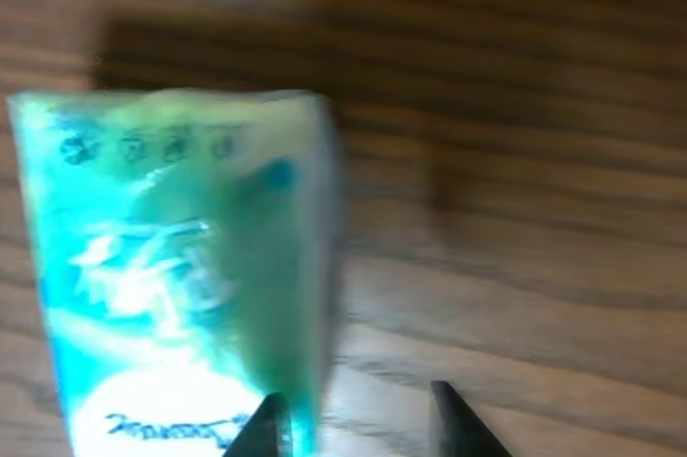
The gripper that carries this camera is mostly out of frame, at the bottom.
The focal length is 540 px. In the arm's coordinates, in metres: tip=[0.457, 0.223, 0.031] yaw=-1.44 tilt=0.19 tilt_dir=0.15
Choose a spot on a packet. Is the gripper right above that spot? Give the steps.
Packet: at (176, 179)
Going straight down, the gripper lands at: (343, 343)
Offset right in the picture ≈ -0.028 m
Offset up in the picture ≈ 0.044 m
Picture right, in the arm's axes = (cos(yaw), sin(yaw)) = (cos(-1.44), sin(-1.44)) = (0.130, -0.991)
Picture up, in the arm's axes = (-sin(yaw), cos(yaw)) = (0.991, 0.130)
Move = offset right × picture right + offset up × picture up = -0.028 × (0.130, -0.991) + 0.044 × (0.991, 0.130) = (0.040, 0.033) m
Target = tip + move = (0.457, 0.223) + (0.040, 0.033) = (0.497, 0.256) m
Length of the move = √(0.040² + 0.033²) = 0.052 m
Lined up (within 0.02 m)? 0.052 ≥ 0.02, so no
